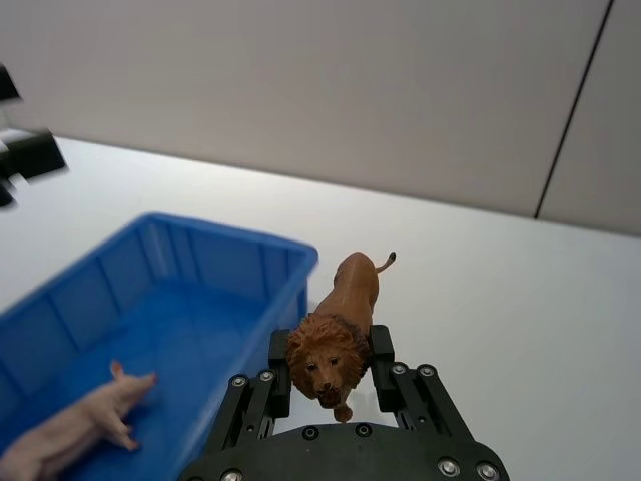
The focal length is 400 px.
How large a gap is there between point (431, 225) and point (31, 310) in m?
0.396

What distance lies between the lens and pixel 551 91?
41.0cm

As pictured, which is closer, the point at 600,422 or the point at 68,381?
the point at 600,422

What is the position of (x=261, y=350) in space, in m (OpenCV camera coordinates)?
(-0.037, 0.071, 0.256)

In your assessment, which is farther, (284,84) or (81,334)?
(284,84)

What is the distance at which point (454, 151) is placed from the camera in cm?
48.3

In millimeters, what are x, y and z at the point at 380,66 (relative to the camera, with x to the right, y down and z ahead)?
(72, -204, 460)

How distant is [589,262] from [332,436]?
0.418m

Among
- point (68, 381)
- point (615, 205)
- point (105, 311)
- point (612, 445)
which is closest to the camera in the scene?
point (612, 445)

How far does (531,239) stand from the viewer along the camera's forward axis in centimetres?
44.6

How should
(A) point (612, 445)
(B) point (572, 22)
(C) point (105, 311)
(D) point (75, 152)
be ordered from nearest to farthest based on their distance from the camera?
(A) point (612, 445) → (C) point (105, 311) → (B) point (572, 22) → (D) point (75, 152)

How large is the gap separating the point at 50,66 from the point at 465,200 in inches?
26.83

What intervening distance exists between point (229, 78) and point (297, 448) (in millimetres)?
528

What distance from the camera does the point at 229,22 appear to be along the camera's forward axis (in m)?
0.493

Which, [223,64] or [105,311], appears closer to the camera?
[105,311]

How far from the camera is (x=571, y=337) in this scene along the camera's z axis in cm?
33.2

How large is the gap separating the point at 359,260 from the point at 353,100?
1.167ft

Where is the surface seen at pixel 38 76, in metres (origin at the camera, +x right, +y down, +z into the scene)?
(-0.473, -0.278, 0.659)

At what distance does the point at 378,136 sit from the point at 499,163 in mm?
151

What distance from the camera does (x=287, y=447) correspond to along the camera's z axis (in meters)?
0.101

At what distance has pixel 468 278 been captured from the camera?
39.7cm

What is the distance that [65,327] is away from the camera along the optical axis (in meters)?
0.300

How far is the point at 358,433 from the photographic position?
0.104 metres
